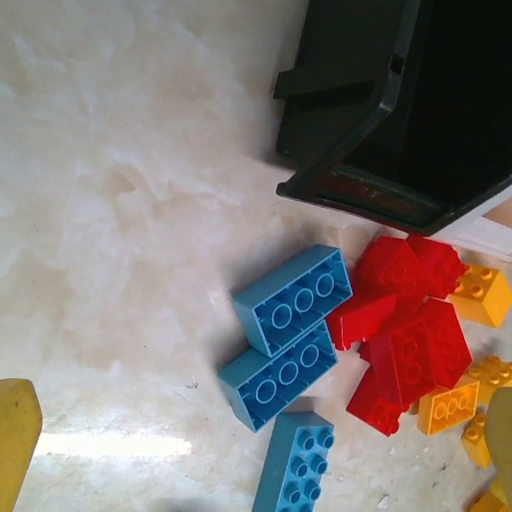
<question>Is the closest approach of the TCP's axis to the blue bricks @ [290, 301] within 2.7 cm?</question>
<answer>No</answer>
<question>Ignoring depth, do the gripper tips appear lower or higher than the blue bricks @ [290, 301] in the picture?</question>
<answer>Lower</answer>
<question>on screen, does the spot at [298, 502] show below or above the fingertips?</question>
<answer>Below</answer>
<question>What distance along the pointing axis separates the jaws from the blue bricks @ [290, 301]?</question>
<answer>5.2 in</answer>
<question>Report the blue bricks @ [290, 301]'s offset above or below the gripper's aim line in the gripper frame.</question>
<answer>2.4 in down</answer>
